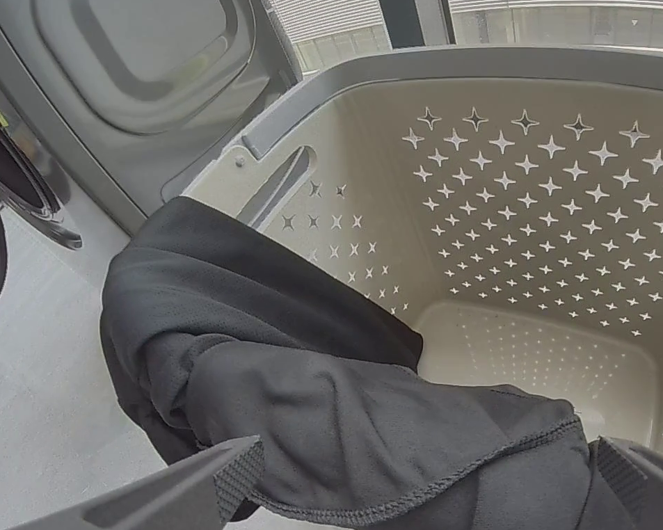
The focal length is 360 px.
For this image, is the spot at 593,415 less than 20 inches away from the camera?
yep
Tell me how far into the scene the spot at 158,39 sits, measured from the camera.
14.4 inches
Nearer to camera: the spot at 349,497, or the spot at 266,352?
the spot at 349,497
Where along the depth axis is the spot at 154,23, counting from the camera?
14.0 inches
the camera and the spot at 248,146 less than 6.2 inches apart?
nope
